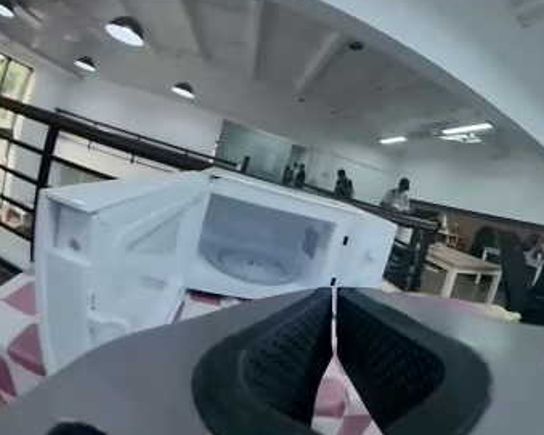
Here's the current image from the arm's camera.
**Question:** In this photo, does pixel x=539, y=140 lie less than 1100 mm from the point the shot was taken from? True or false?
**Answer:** false

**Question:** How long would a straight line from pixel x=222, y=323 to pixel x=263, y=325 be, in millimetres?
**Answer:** I get 15 mm.

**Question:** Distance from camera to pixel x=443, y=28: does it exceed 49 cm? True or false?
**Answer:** true

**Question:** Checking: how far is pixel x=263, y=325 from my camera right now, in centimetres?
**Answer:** Estimated at 8.3 cm.

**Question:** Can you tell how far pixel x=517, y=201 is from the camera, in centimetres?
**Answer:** It's roughly 311.5 cm from the lens.

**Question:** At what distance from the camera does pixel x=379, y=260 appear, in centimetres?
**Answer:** 53.3 cm, roughly.

